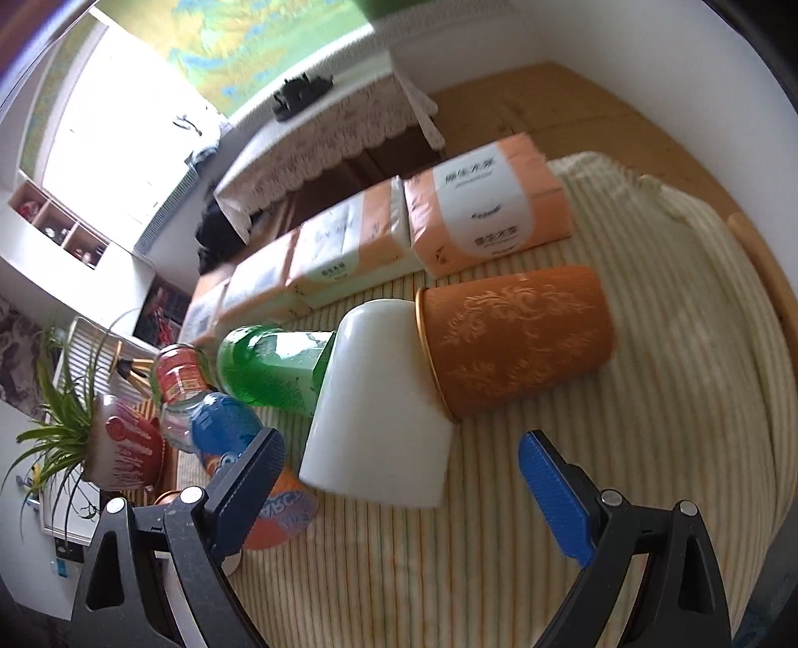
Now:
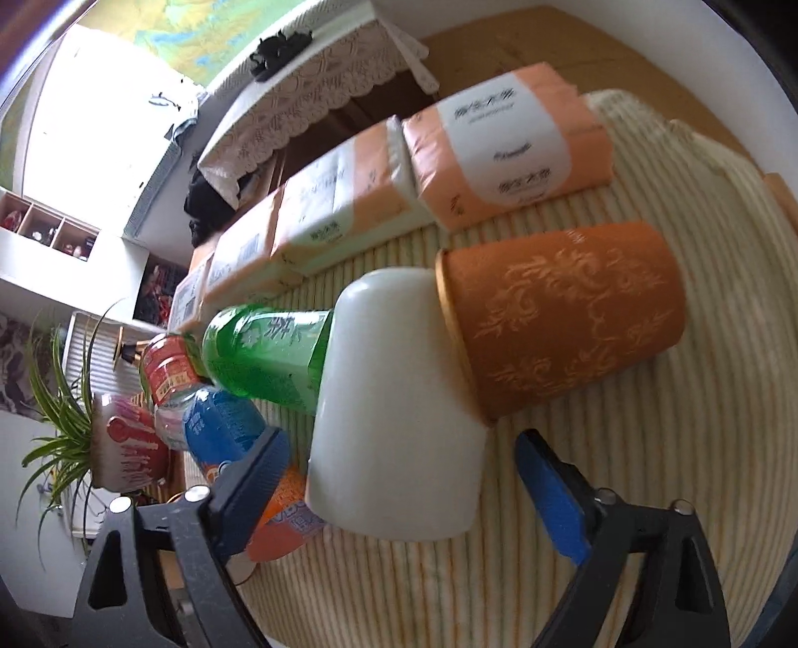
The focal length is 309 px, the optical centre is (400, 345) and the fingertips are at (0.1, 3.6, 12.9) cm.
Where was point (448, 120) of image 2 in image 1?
[439, 184]
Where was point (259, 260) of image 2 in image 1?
[274, 289]
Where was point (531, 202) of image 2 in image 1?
[503, 254]
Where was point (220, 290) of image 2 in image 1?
[236, 312]
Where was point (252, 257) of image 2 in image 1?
[267, 286]
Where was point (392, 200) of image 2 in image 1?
[391, 248]
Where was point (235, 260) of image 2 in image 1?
[251, 287]
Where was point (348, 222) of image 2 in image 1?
[354, 264]
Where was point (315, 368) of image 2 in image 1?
[318, 374]
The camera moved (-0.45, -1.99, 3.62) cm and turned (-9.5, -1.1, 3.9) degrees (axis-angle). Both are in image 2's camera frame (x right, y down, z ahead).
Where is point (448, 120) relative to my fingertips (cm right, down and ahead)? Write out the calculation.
Same point in image 1: (439, 184)
Lens distortion: too large to triangulate
Depth by eye ≈ 14.2 cm
Right of the camera ≈ 2.8 cm
Down from the camera ≈ -13.0 cm
Offset = (right, down, depth) - fingertips = (2.8, -13.0, 14.2) - (0.1, 3.6, 12.9) = (2.7, -16.6, 1.3) cm
If I closed now, would that point be between the fingertips? no
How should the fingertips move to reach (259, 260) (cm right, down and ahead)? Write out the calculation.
Same point in image 1: (274, 289)
Lens distortion: too large to triangulate
Depth by eye ≈ 21.3 cm
Right of the camera ≈ -10.9 cm
Down from the camera ≈ -6.6 cm
Offset = (right, down, depth) - fingertips = (-10.9, -6.6, 21.3) - (0.1, 3.6, 12.9) = (-11.0, -10.2, 8.4) cm
If I closed now, would that point be between the fingertips? no
